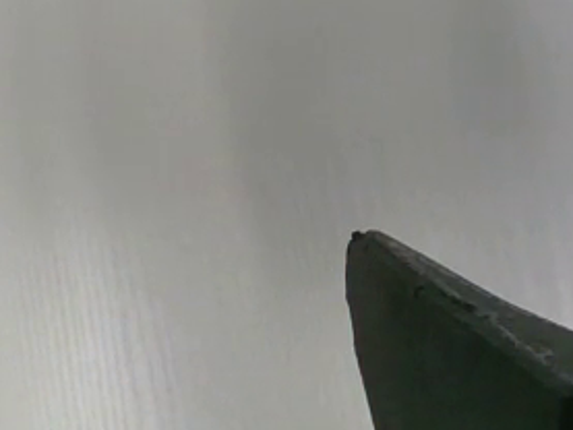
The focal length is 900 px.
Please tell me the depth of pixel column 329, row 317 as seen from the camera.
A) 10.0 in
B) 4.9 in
A
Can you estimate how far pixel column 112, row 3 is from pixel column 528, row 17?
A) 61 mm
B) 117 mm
B
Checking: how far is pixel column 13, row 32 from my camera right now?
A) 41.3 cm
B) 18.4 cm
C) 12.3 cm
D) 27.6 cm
D
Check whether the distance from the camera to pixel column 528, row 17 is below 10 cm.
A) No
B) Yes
A
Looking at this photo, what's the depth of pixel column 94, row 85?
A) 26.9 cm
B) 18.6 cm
A
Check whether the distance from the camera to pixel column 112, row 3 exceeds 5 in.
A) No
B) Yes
B
